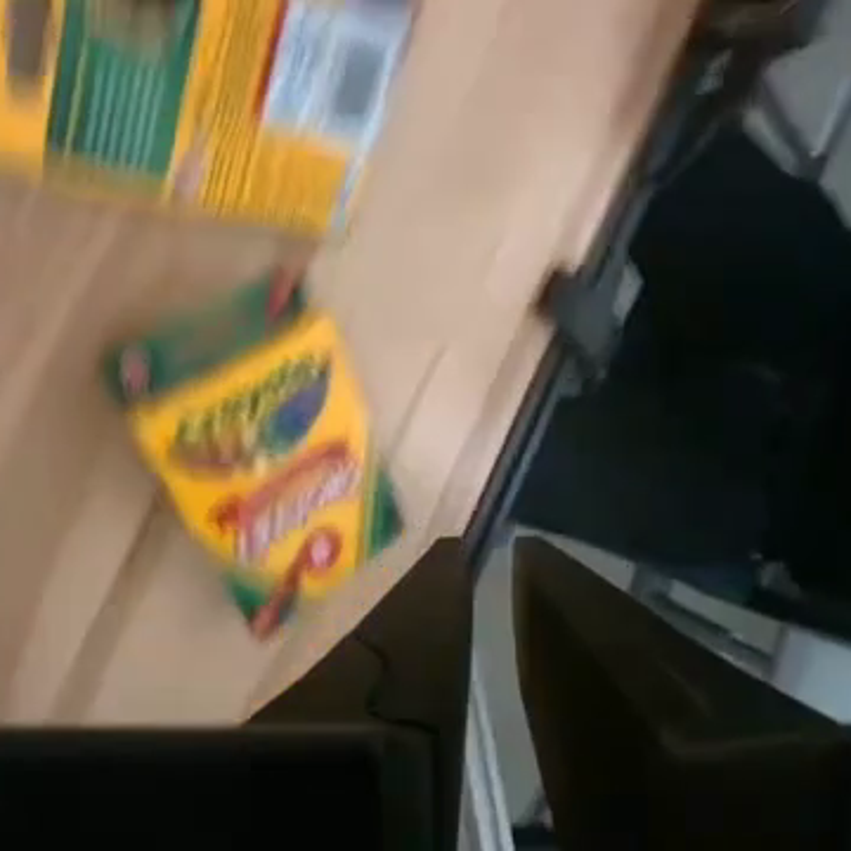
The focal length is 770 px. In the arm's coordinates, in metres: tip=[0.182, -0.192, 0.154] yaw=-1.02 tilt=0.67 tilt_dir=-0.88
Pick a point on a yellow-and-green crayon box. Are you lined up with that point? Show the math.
Yellow-and-green crayon box: pixel (235, 386)
Where the gripper would land, going straight down: (132, 388)
Offset right in the picture ≈ 0.028 m
Offset up in the picture ≈ -0.001 m
Picture right, in the arm's axes = (cos(yaw), sin(yaw)) = (cos(-1.02), sin(-1.02)) = (0.523, -0.852)
Picture up, in the arm's axes = (-sin(yaw), cos(yaw)) = (0.852, 0.523)
Move = offset right × picture right + offset up × picture up = 0.028 × (0.523, -0.852) + (-0.001) × (0.852, 0.523) = (0.014, -0.024) m
Target = tip + move = (0.182, -0.192) + (0.014, -0.024) = (0.196, -0.216) m
Length of the move = √(0.014² + (-0.024)²) = 0.028 m
Lined up (within 0.02 m)? 0.028 ≥ 0.02, so no
